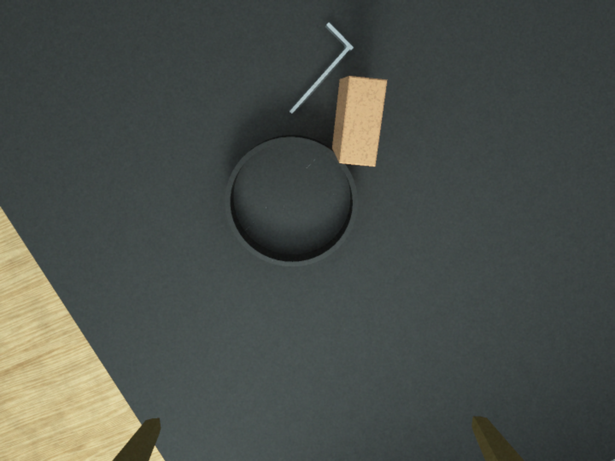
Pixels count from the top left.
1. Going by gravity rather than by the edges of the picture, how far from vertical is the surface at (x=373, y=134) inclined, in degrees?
roughly 89°
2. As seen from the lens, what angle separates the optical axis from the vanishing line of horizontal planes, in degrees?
roughly 73°
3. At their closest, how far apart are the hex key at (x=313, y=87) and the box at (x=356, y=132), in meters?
roughly 0.009 metres
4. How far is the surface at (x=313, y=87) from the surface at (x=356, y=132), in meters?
roughly 0.090 metres
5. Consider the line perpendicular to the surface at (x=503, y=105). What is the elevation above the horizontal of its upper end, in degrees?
roughly 90°
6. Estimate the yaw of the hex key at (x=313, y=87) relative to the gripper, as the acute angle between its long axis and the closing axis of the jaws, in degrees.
roughly 46°
